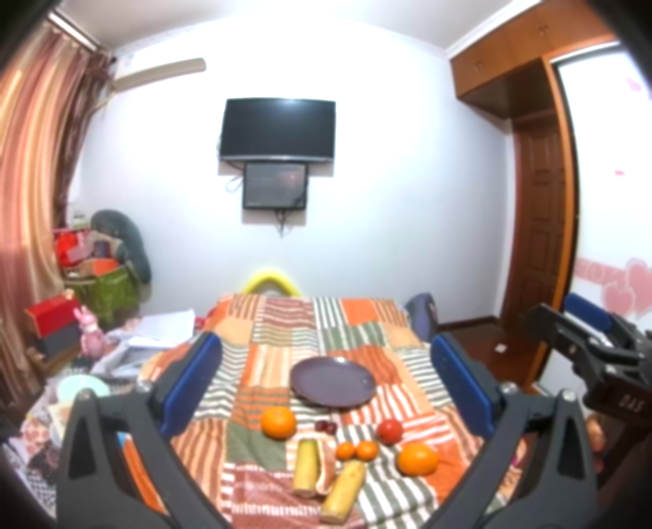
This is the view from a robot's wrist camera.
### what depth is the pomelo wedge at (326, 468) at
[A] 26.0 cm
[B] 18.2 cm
A

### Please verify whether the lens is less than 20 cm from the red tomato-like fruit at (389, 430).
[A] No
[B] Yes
A

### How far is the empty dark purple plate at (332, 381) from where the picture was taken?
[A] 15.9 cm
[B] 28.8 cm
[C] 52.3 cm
C

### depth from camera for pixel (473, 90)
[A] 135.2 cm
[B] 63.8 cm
A

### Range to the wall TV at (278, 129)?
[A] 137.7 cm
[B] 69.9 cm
A

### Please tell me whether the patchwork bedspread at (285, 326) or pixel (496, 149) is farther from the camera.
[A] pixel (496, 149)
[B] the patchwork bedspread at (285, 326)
A

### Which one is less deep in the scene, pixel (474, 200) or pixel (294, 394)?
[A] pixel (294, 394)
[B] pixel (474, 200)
A

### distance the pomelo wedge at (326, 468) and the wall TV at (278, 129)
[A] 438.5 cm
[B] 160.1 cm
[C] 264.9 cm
B

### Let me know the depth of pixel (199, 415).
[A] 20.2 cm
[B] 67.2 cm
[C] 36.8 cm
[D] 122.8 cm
C

